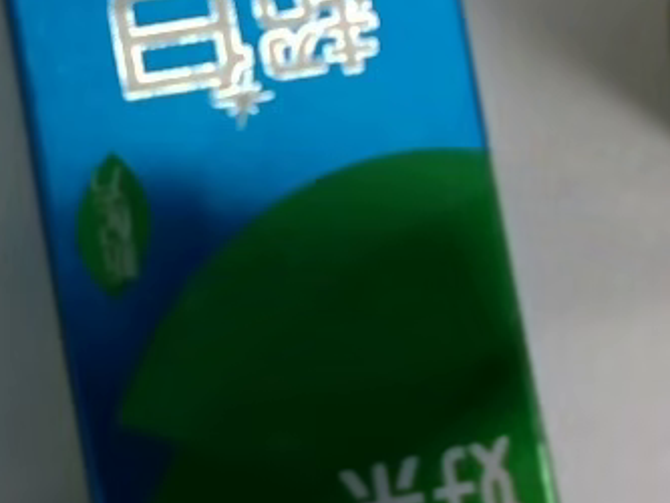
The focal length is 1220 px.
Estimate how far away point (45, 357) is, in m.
0.178
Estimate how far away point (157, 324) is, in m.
0.142
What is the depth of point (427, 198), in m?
0.146
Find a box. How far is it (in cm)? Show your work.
Location: (248, 155)
Endpoints: (33, 154), (473, 76)
Apparent size = √((473 − 33)² + (154 − 76)²) = 447 px
Real size ≈ 5.3 cm
Distance = focal length × real size / apparent size = 1220 × 5.3 / 447 = 14.5 cm
